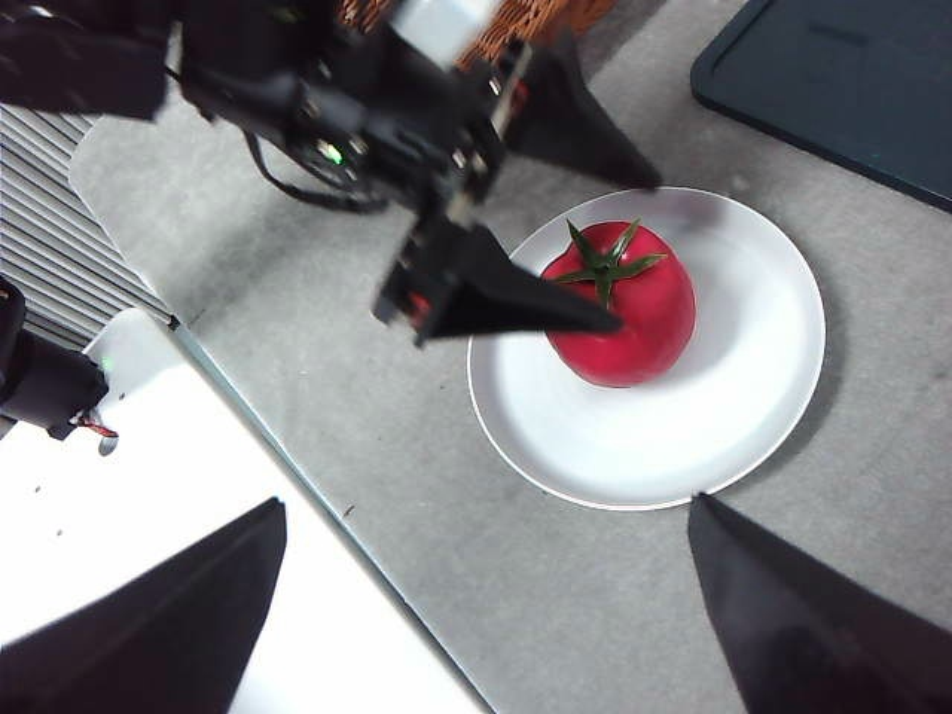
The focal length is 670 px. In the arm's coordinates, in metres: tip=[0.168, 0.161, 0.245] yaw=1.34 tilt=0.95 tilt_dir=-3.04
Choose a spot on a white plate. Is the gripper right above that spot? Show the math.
White plate: pixel (673, 438)
Spot straight below the gripper: (691, 645)
Error right in the image ≈ 0.005 m (as if seen from straight overhead; perspective puts the point's pixel left of the landing spot)
Error up in the image ≈ 0.096 m
Image right, in the arm's axes = (cos(yaw), sin(yaw)) = (cos(1.34), sin(1.34)) = (0.229, 0.973)
Image up, in the arm's axes = (-sin(yaw), cos(yaw)) = (-0.973, 0.229)
Move = error right × image right + error up × image up = 0.005 × (0.229, 0.973) + 0.096 × (-0.973, 0.229) = (-0.092, 0.027) m
Goal = tip + move = (0.168, 0.161) + (-0.092, 0.027) = (0.076, 0.188) m
Distance to move = √((-0.092)² + 0.027²) = 0.096 m
Lined up (within 0.02 m)? 0.096 ≥ 0.02, so no
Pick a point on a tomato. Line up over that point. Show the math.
Tomato: pixel (616, 264)
Spot straight below the gripper: (691, 645)
Error right in the image ≈ -0.001 m
Error up in the image ≈ 0.160 m
Image right, in the arm's axes = (cos(yaw), sin(yaw)) = (cos(1.34), sin(1.34)) = (0.229, 0.973)
Image up, in the arm's axes = (-sin(yaw), cos(yaw)) = (-0.973, 0.229)
Move = error right × image right + error up × image up = -0.001 × (0.229, 0.973) + 0.160 × (-0.973, 0.229) = (-0.156, 0.036) m
Goal = tip + move = (0.168, 0.161) + (-0.156, 0.036) = (0.012, 0.197) m
Distance to move = √((-0.156)² + 0.036²) = 0.160 m
Already lined up (within 0.02 m)? 0.160 ≥ 0.02, so no
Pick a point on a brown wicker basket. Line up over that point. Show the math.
Brown wicker basket: pixel (524, 23)
Spot straight below the gripper: (691, 645)
Error right in the image ≈ -0.040 m
Error up in the image ≈ 0.346 m
Image right, in the arm's axes = (cos(yaw), sin(yaw)) = (cos(1.34), sin(1.34)) = (0.229, 0.973)
Image up, in the arm's axes = (-sin(yaw), cos(yaw)) = (-0.973, 0.229)
Move = error right × image right + error up × image up = -0.040 × (0.229, 0.973) + 0.346 × (-0.973, 0.229) = (-0.346, 0.040) m
Goal = tip + move = (0.168, 0.161) + (-0.346, 0.040) = (-0.178, 0.201) m
Distance to move = √((-0.346)² + 0.040²) = 0.348 m
Already lined up (within 0.02 m)? 0.348 ≥ 0.02, so no
